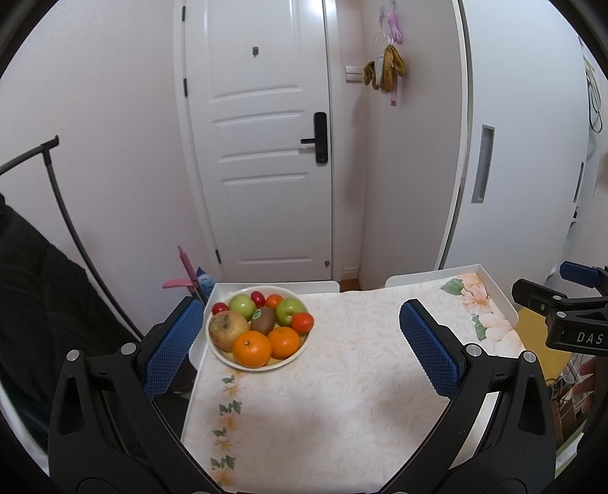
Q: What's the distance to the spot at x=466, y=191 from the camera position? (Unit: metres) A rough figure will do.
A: 0.45 m
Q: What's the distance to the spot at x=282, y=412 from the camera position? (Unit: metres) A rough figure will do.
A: 0.27 m
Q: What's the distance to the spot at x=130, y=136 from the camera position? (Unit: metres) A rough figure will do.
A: 0.67 m
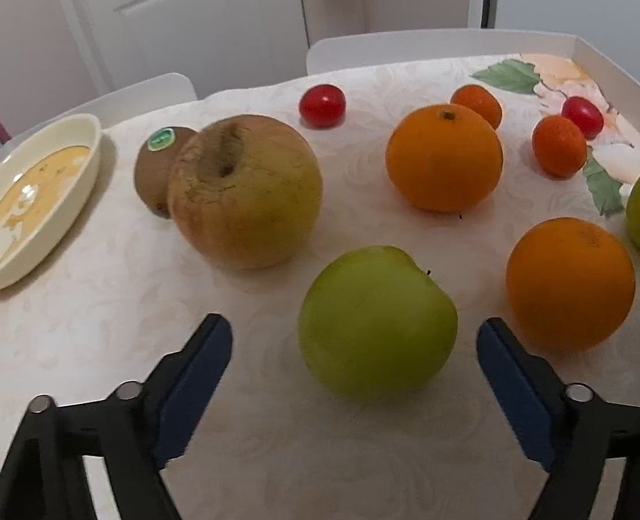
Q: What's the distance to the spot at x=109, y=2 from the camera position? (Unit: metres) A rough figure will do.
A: 0.76 m
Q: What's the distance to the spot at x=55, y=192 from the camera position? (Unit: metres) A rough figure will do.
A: 0.24 m
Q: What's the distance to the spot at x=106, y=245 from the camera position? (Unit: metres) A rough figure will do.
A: 0.20 m
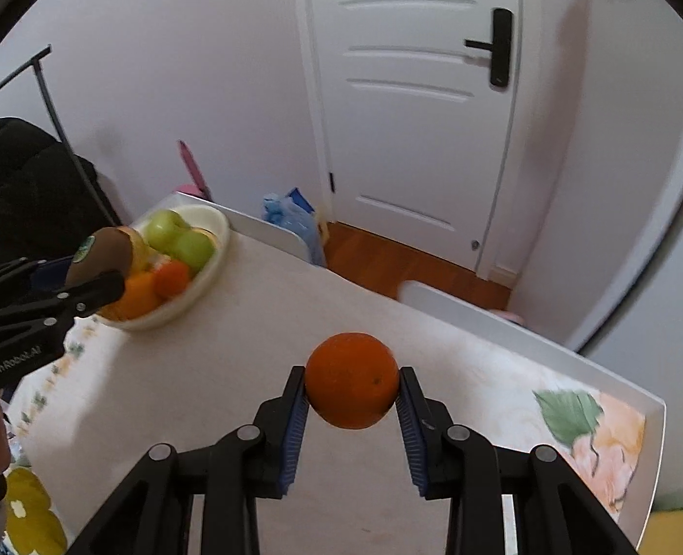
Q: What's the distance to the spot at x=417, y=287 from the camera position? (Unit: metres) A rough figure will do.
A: 0.23 m
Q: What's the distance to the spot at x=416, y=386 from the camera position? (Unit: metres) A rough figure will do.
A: 0.10 m
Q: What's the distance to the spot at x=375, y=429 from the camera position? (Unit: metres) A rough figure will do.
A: 0.19 m
